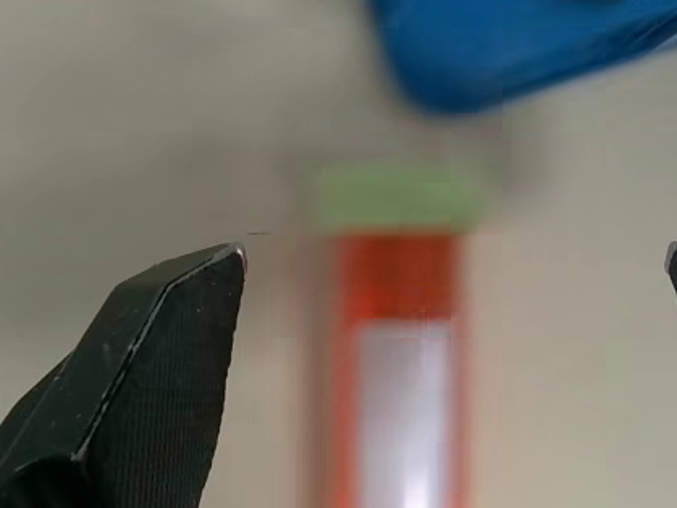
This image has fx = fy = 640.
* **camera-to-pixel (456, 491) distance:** 14.5 cm
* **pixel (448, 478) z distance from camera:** 14.6 cm
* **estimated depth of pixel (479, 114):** 14.9 cm
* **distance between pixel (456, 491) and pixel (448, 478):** 0.3 cm
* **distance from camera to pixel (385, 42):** 14.7 cm
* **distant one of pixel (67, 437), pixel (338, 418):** pixel (338, 418)
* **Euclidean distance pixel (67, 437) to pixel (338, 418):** 9.2 cm
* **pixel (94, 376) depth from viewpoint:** 6.6 cm
